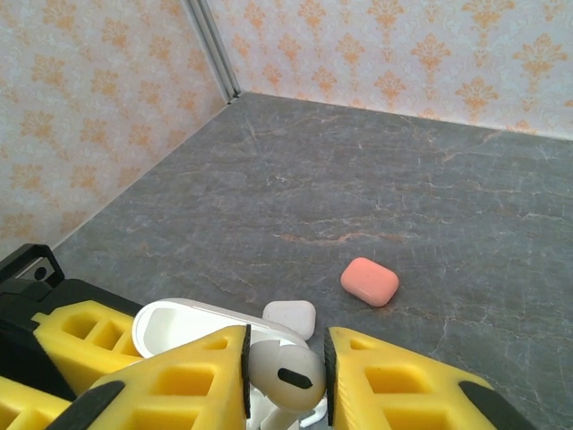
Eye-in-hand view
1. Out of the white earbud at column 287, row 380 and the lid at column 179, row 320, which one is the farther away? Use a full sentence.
When the white earbud at column 287, row 380 and the lid at column 179, row 320 are compared by camera distance, the farther is the lid.
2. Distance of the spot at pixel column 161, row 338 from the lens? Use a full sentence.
From the viewpoint of this photo, the spot at pixel column 161, row 338 is 11.5 centimetres away.
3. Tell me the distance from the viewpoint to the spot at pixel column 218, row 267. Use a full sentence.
Relative to the camera, the spot at pixel column 218, row 267 sits at a depth of 47.9 centimetres.
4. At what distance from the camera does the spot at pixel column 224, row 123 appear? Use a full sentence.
The spot at pixel column 224, row 123 is at a depth of 76.3 centimetres.
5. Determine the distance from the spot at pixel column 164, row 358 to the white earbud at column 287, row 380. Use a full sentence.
Going straight from the spot at pixel column 164, row 358 to the white earbud at column 287, row 380 covers 2.8 centimetres.
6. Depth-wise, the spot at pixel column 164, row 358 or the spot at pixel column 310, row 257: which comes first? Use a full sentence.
The nearer to the camera, of the spot at pixel column 164, row 358 and the spot at pixel column 310, row 257, is the spot at pixel column 164, row 358.
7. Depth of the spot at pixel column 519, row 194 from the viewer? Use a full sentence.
The spot at pixel column 519, row 194 has a depth from the camera of 42.9 centimetres.
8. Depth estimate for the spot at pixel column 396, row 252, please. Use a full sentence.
The distance from the camera to the spot at pixel column 396, row 252 is 42.0 centimetres.
